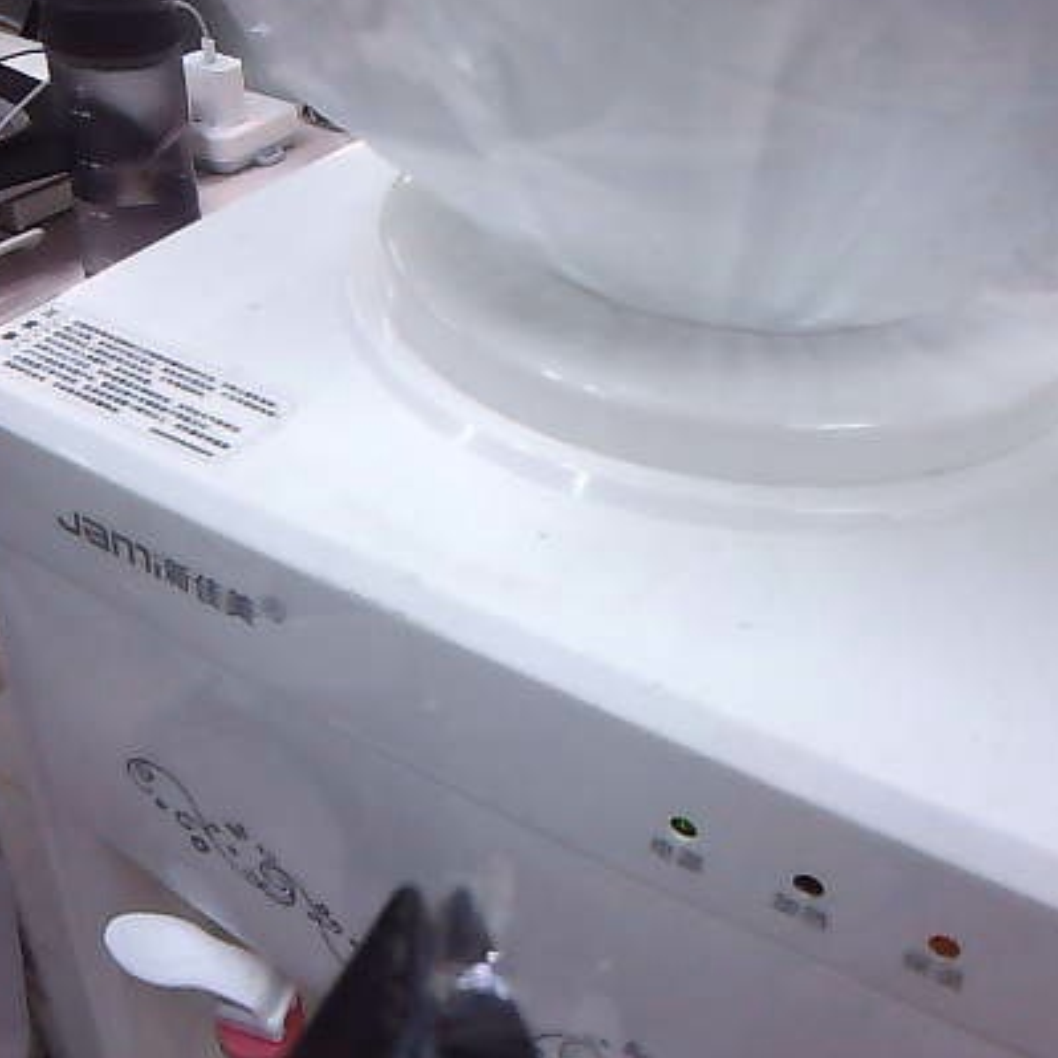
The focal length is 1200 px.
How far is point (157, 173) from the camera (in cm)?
69.3
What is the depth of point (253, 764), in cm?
29.4
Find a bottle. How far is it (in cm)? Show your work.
Position in the image: (110, 19)
Edges: (59, 106), (185, 86)
Size in the image = √((185 - 59)² + (106 - 86)²) = 128 px
True size ≈ 6.8 cm
Depth = focal length · true size / size in the image = 1200 · 6.8 / 128 = 63.8 cm
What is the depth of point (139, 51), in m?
0.649
